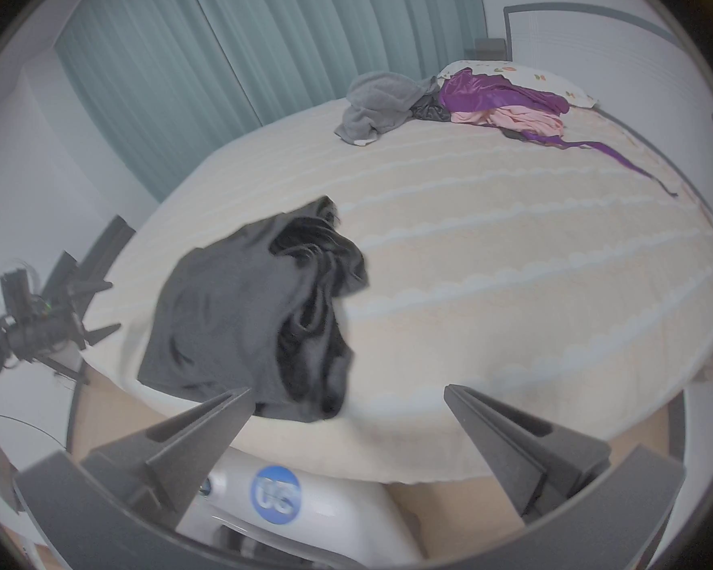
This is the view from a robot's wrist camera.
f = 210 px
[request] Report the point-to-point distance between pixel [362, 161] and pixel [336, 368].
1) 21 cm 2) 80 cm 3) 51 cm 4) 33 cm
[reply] 4)
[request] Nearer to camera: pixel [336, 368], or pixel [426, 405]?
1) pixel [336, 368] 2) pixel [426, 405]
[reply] 2)
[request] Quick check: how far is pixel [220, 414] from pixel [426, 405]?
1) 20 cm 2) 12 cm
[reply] 2)
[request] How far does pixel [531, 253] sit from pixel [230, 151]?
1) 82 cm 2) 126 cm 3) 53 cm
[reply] 2)
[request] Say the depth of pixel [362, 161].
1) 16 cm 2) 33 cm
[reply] 2)
